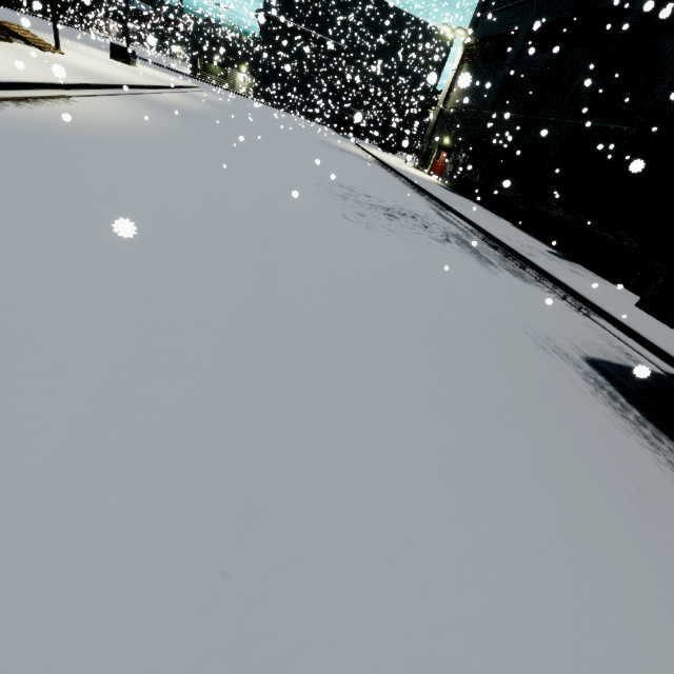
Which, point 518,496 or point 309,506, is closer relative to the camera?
point 309,506

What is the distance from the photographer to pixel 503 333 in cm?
591

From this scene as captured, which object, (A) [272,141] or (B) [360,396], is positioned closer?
(B) [360,396]

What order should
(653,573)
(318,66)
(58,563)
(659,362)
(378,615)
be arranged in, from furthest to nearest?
(318,66), (659,362), (653,573), (378,615), (58,563)

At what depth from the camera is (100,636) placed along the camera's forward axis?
4.96 ft

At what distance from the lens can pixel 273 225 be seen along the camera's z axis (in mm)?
6742

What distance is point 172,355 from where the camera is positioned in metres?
3.04

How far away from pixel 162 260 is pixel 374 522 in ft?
12.9

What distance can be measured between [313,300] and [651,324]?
9580mm

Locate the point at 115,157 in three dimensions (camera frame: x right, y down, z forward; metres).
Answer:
(-4.73, -3.83, 7.20)

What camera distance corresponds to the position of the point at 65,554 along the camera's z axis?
5.58 ft

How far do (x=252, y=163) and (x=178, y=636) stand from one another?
39.8ft

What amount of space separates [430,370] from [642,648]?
2.69 meters

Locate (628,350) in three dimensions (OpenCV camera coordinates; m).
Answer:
(6.37, 0.29, 7.37)

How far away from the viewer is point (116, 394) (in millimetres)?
2539

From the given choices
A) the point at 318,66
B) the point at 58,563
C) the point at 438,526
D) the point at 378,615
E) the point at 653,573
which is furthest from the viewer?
the point at 318,66

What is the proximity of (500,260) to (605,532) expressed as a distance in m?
9.44

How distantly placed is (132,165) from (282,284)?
510cm

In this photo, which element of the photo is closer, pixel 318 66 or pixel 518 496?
pixel 518 496

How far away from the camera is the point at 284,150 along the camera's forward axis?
16188 millimetres

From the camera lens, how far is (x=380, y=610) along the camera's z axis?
6.33ft

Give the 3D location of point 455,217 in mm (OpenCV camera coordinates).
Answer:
(5271, -5318, 14992)

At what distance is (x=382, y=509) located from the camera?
245cm
